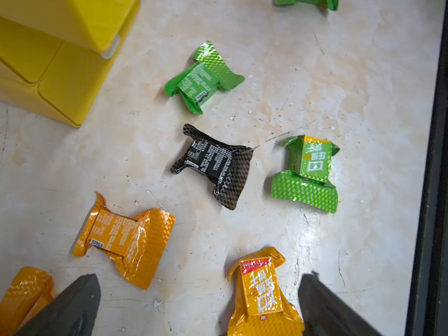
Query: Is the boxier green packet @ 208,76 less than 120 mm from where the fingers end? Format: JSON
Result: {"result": false}
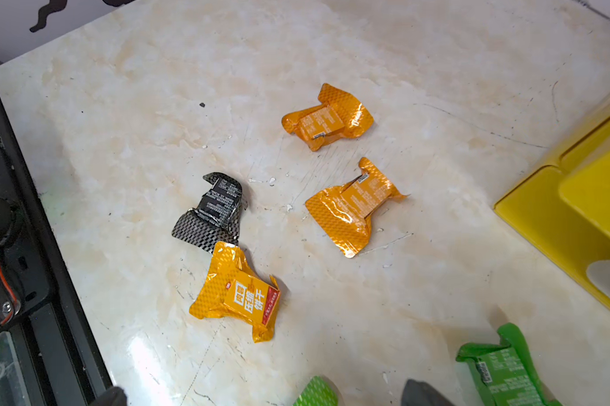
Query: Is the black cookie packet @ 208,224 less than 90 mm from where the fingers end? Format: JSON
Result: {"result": false}
